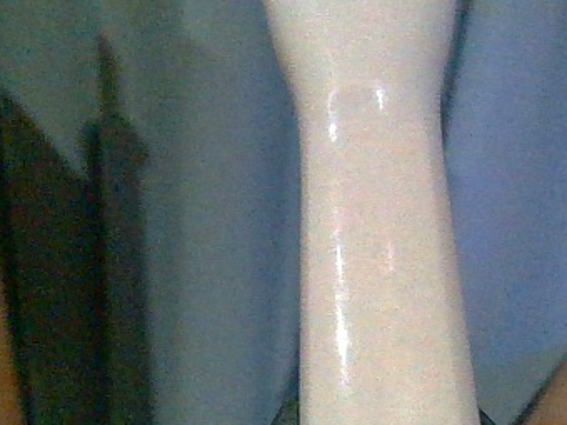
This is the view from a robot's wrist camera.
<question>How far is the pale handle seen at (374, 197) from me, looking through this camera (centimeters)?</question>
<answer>Around 9 cm</answer>
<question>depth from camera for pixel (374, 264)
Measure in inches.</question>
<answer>Around 3 in</answer>
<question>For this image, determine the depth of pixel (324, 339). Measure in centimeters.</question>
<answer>Around 8 cm</answer>
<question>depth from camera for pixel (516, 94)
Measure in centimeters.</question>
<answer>Around 54 cm</answer>
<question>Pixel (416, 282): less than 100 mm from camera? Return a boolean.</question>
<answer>True</answer>
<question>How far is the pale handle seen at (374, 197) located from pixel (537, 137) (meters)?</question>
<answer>Around 0.51 m</answer>
